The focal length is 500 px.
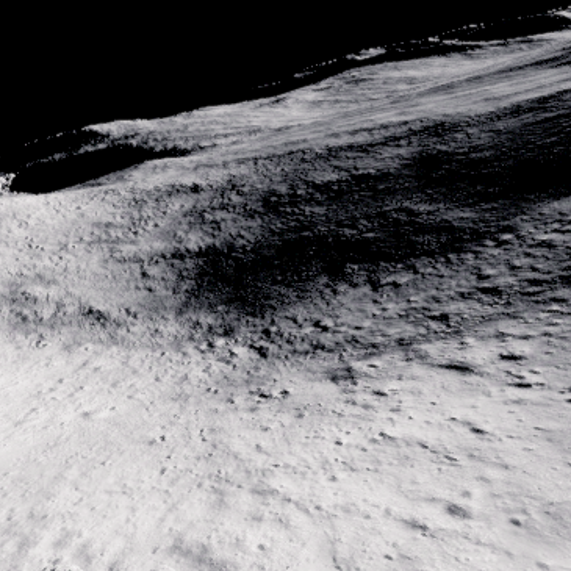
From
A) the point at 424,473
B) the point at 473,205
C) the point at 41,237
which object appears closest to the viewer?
the point at 424,473

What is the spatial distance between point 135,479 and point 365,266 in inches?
1085

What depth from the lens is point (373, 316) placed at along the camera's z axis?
107ft

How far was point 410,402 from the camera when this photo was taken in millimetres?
19158

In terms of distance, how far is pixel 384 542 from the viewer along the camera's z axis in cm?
1136

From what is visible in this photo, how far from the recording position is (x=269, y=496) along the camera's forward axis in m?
15.0

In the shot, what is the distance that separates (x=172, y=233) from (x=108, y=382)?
115 ft

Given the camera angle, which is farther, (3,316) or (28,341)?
(3,316)

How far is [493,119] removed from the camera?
69.5 meters

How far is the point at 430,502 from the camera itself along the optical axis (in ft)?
40.7

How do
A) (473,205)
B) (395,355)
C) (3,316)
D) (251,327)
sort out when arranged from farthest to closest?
(3,316), (473,205), (251,327), (395,355)

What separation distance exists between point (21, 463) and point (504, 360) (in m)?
20.2

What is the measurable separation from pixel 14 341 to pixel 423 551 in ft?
146

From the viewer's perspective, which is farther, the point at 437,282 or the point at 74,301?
the point at 74,301

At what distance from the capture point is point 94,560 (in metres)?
13.5

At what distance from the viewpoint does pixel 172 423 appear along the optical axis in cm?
2559

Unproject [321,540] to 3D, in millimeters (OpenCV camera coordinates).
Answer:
(866, 5696, 12074)

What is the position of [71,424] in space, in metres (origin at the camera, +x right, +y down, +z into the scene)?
(-10.89, 6.94, 27.31)

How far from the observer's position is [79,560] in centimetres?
1370

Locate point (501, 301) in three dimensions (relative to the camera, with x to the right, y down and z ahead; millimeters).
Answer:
(11624, 732, 26484)

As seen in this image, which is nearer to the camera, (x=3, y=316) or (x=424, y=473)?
(x=424, y=473)

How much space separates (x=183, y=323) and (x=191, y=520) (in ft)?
106

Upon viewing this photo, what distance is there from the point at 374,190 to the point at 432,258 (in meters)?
23.9
